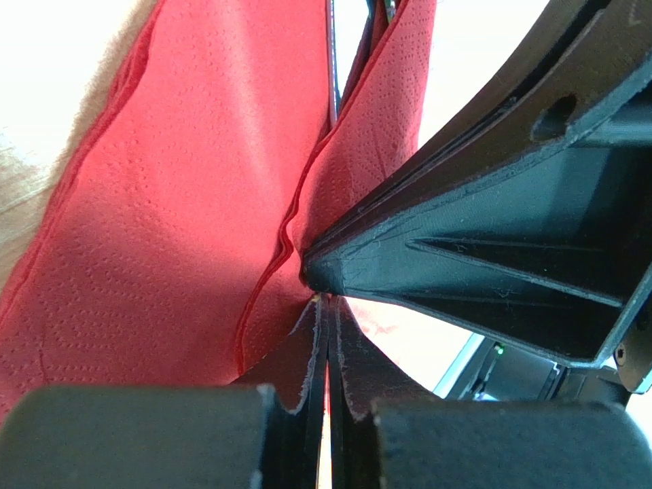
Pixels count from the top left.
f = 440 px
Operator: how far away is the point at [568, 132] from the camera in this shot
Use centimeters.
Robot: 7.3
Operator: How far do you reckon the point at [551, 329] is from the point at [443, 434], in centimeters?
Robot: 9.6
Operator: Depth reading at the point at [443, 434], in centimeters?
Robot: 3.1
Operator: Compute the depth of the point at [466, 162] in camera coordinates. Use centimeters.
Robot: 9.3
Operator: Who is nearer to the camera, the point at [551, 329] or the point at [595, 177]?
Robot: point at [595, 177]
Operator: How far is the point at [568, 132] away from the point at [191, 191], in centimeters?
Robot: 7.2
